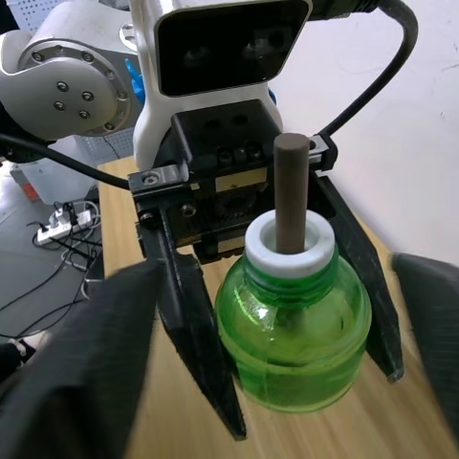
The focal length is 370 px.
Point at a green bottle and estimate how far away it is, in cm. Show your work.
Position in the image: (293, 313)
Endpoints: (223, 342), (359, 281)
Size in pixels = sqrt((359 - 223)^2 + (342 - 281)^2) = 149 px
True size ≈ 4.0 cm
Depth = focal length * true size / size in pixels = 370 * 4.0 / 149 = 9.9 cm
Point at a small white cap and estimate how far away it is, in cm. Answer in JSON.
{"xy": [306, 263], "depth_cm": 8.4}
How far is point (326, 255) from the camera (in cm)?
8.5
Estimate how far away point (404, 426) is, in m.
0.264
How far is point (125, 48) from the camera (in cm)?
18.6
